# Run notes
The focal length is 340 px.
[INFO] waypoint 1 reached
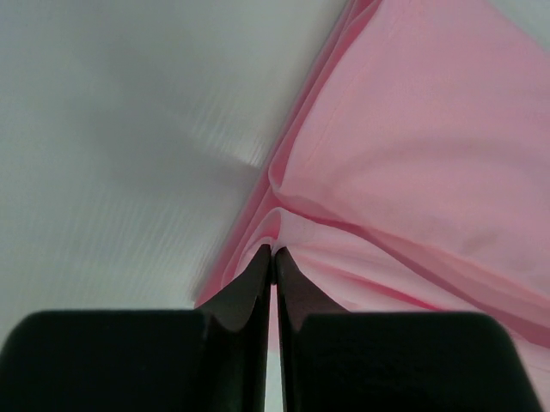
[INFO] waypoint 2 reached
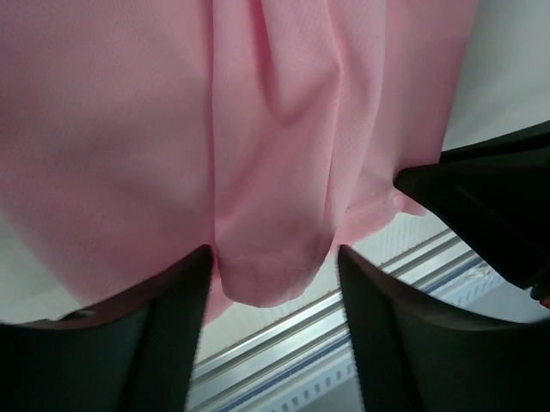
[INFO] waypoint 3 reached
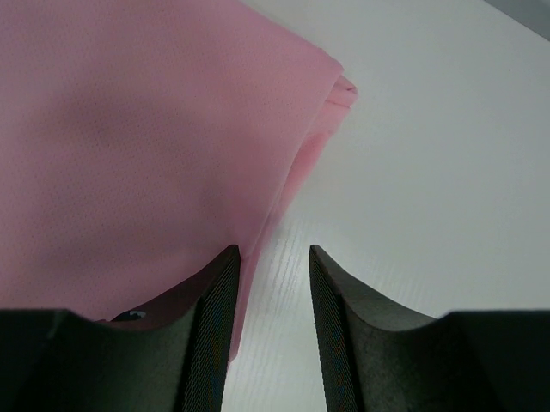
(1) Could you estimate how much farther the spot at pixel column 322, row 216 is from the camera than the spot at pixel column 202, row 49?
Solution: 3.3 centimetres
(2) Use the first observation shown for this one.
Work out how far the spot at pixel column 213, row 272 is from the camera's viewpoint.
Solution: 18.8 centimetres
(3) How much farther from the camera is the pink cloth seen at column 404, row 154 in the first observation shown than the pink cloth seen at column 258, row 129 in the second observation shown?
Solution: 5.9 centimetres
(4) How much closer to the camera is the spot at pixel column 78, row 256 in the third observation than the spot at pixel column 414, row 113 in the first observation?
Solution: 4.8 centimetres
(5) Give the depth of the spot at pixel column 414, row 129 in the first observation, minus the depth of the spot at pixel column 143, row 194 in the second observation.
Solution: 5.6 centimetres
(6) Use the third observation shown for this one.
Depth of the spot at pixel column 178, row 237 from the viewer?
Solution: 14.7 centimetres
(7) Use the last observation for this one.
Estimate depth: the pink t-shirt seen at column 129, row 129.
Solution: 13.8 centimetres
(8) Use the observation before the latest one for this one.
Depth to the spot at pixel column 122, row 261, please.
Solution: 14.3 centimetres
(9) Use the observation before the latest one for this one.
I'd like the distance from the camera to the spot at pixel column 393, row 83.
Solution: 15.2 centimetres
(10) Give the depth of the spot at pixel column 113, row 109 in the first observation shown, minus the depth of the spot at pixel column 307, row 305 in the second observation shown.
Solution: -7.4 centimetres
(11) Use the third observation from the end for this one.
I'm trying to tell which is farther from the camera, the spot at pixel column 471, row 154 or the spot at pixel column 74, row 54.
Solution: the spot at pixel column 471, row 154
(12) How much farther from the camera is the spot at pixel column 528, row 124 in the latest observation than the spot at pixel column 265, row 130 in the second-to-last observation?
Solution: 7.0 centimetres
